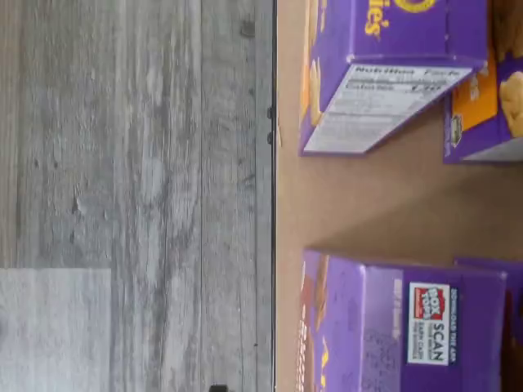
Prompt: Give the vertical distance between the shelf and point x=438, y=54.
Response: Its height is 20.1 centimeters.

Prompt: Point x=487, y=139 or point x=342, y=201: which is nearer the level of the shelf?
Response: It's point x=342, y=201.

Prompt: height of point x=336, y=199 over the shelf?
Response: Its height is 0.0 centimeters.

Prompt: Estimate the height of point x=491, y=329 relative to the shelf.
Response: Its height is 20.3 centimeters.

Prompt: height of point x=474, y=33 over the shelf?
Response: Its height is 20.0 centimeters.

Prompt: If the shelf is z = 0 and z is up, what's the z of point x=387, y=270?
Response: It's 20.2 centimeters up.

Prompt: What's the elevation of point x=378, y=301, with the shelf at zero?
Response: Its height is 20.3 centimeters.

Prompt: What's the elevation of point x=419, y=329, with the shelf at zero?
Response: Its height is 20.4 centimeters.

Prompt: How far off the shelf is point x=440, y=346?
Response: It's 20.4 centimeters up.

